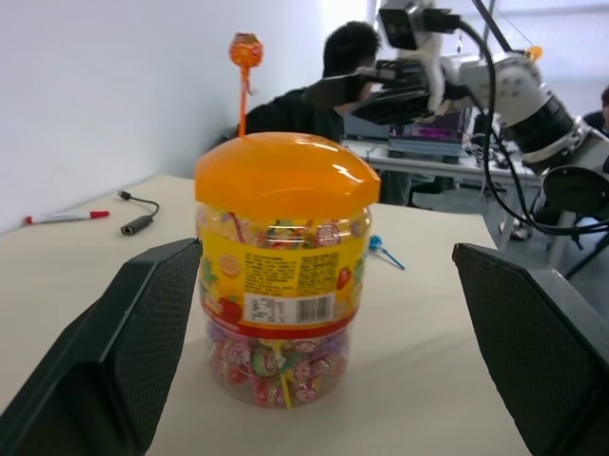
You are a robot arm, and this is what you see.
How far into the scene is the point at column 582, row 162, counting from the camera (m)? around 0.376 metres
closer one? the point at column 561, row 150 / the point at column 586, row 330 the point at column 586, row 330
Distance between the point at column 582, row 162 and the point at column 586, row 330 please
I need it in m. around 0.402 metres
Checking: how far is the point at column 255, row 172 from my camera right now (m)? around 0.242 metres
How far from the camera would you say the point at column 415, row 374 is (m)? around 0.368 metres
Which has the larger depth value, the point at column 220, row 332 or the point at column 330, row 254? the point at column 220, row 332
